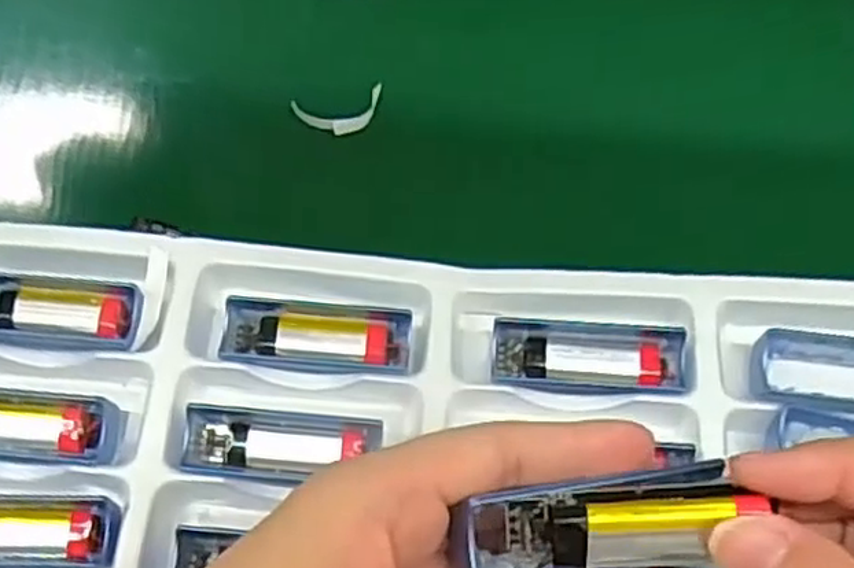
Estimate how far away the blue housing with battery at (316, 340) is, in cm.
37.9
